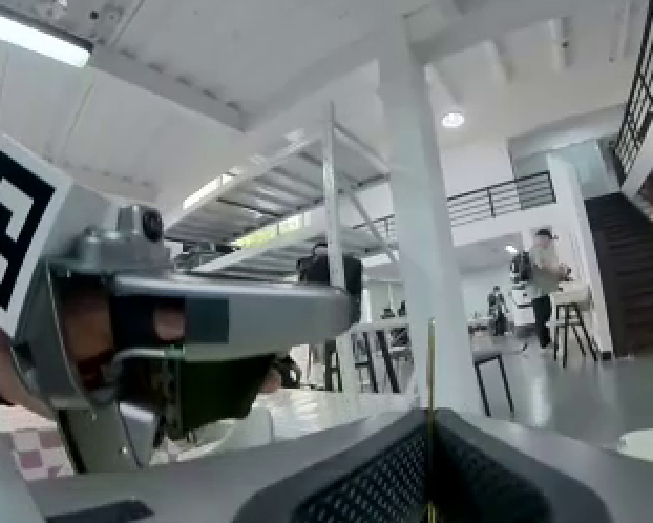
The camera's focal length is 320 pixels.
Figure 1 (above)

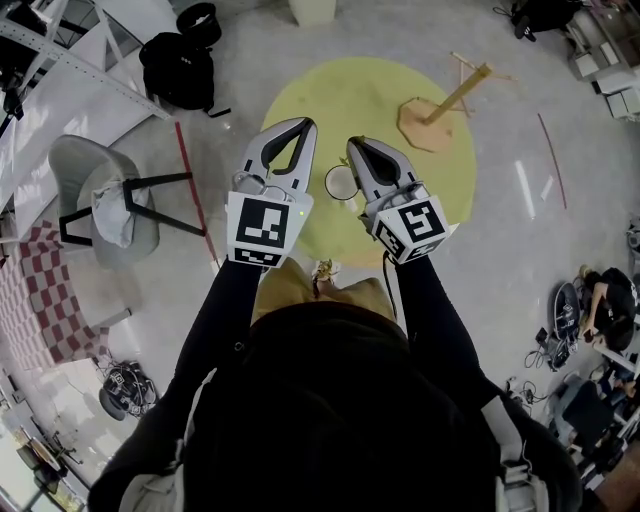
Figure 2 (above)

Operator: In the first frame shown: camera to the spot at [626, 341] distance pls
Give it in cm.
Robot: 203
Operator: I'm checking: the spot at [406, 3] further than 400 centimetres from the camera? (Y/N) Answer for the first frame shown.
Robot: N
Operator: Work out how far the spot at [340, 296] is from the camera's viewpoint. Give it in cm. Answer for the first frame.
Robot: 15
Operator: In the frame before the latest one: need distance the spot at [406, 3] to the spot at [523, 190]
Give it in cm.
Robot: 591
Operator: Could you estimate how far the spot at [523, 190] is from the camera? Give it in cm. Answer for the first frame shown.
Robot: 604
